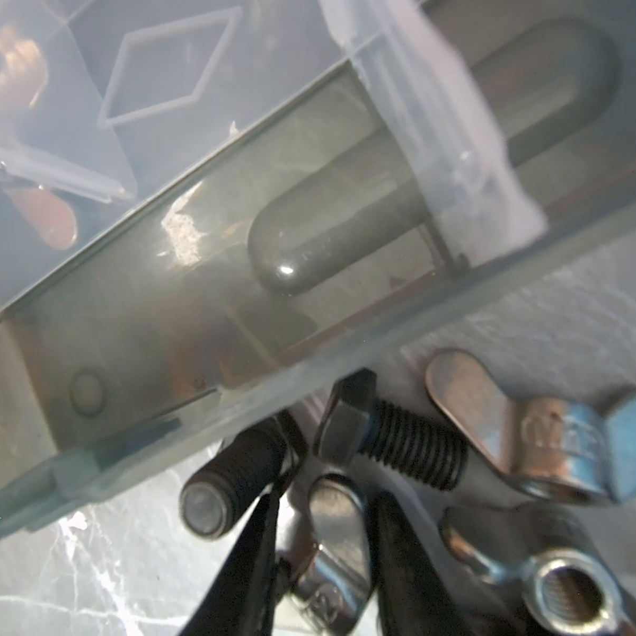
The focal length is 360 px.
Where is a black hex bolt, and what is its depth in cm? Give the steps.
Position in the image: (364, 425)
Edges: (324, 409), (467, 451)
Size in the image = sqrt((467 - 324)^2 + (451 - 409)^2) = 149 px
Real size ≈ 3.5 cm
Distance = focal length * real size / size in the image = 360 * 3.5 / 149 = 8.5 cm
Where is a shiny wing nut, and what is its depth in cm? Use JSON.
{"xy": [569, 456], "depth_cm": 6.9}
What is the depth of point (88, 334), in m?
0.12
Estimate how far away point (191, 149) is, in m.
0.10
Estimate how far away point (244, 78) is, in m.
0.08
